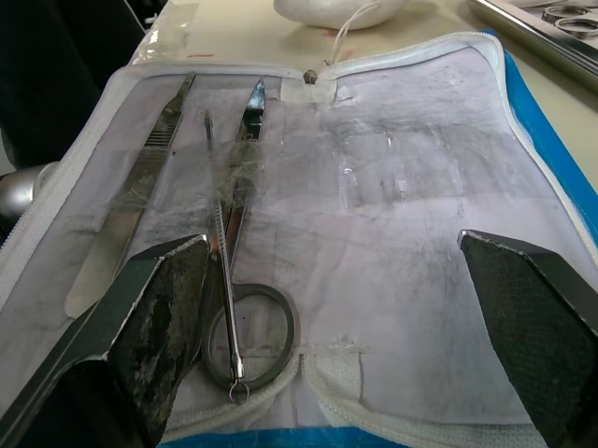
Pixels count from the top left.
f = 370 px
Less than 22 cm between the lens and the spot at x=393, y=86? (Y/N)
Y.
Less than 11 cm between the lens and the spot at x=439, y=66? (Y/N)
N.
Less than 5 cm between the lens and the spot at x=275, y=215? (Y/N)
N.
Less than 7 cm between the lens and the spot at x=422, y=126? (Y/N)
N.
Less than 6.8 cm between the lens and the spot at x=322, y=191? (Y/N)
N.
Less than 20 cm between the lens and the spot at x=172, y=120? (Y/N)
Y.
